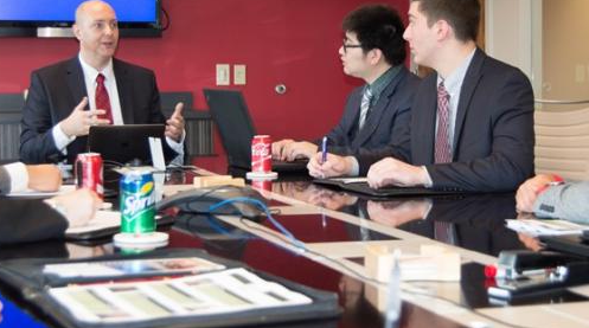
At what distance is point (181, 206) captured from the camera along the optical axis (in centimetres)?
220

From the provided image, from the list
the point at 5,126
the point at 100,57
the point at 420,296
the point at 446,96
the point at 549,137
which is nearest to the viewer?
the point at 420,296

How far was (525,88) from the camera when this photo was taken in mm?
2865

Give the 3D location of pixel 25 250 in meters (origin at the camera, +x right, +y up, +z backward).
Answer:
(-0.47, -0.15, -1.71)

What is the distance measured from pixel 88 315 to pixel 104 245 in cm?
71

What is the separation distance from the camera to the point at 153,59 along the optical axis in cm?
575

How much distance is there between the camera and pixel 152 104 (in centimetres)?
466

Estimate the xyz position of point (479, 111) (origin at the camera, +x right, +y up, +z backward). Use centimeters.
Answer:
(55, 16, -289)

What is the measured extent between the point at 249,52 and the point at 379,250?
15.2 feet

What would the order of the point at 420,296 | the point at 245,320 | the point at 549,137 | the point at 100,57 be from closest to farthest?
the point at 245,320
the point at 420,296
the point at 549,137
the point at 100,57

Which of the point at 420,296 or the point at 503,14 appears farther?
the point at 503,14

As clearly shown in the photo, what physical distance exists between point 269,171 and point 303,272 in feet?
6.05

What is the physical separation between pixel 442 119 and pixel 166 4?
3.04 m

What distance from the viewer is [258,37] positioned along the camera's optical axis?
19.6 feet

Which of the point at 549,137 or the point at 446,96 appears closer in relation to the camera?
the point at 446,96

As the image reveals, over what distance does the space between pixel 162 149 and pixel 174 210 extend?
161cm

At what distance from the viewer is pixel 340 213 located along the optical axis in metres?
2.22

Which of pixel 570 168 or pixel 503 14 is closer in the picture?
pixel 570 168

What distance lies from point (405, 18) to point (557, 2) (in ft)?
3.25

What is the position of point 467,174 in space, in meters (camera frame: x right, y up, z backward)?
(0.47, -0.03, -2.64)

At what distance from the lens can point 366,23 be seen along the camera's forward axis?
410cm

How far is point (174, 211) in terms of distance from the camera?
2256 mm

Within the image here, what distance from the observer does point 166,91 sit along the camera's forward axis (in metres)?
5.74
